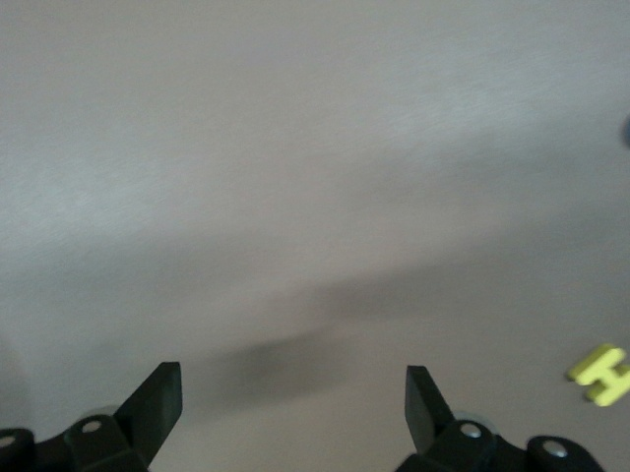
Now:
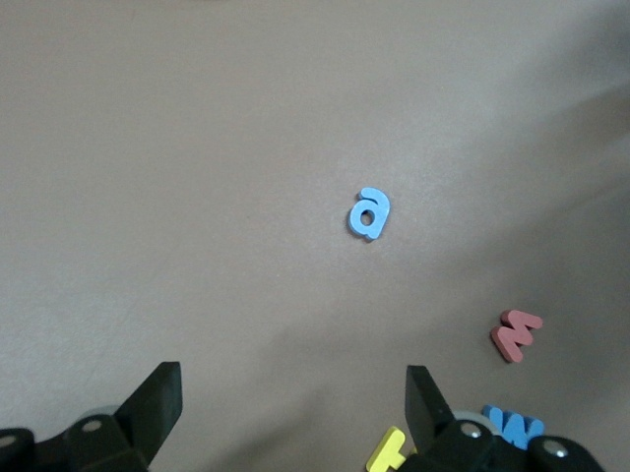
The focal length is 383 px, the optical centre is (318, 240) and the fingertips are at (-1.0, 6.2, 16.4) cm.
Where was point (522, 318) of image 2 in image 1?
out of view
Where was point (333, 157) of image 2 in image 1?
out of view
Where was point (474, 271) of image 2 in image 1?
out of view
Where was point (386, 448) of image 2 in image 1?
[600, 360]
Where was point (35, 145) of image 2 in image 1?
out of view
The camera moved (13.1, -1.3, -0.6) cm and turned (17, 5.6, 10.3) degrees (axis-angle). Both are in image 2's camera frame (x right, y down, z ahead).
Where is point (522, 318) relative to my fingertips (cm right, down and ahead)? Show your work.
Same point in image 1: out of view, so can't triangulate
Depth by eye ≈ 25.8 cm
Right of the camera ≈ 13.9 cm
Down from the camera ≈ 5.3 cm
From the fingertips = (right, down, depth) - fingertips = (13.9, 5.3, 25.8) - (-1.0, 6.2, 16.4) = (14.9, -0.9, 9.4) cm
Between the fingers? no
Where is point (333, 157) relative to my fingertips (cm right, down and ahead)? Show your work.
Same point in image 1: out of view, so can't triangulate
Depth by eye ≈ 26.8 cm
Right of the camera = (x - centre x) · depth / focal length = (333 - 318) · 26.8 / 383 = 1.0 cm
Down from the camera = (y - centre y) · depth / focal length = (157 - 240) · 26.8 / 383 = -5.8 cm
From the fingertips = (right, down, depth) - fingertips = (1.0, -5.8, 26.8) - (-1.0, 6.2, 16.4) = (2.0, -12.0, 10.4) cm
Between the fingers? no
